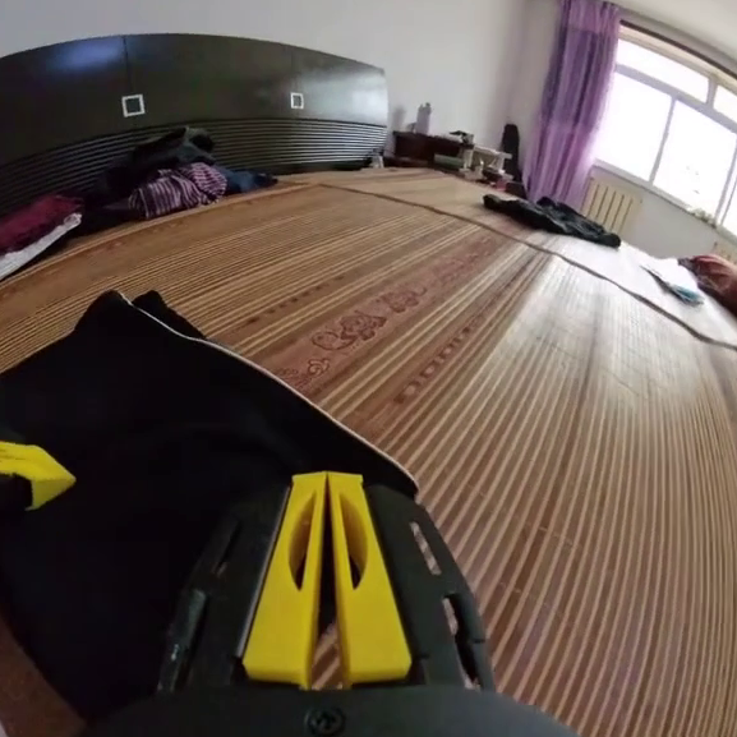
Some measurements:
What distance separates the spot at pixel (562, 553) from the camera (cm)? Somewhere near 23.4 cm.
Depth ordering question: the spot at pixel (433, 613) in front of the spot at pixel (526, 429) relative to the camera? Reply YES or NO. YES.
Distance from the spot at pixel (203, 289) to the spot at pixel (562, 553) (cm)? That's roughly 52.4 cm.
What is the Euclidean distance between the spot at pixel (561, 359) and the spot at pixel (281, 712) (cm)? About 50.4 cm.
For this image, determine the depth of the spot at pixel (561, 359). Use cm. The spot at pixel (561, 359) sits about 45.6 cm away.
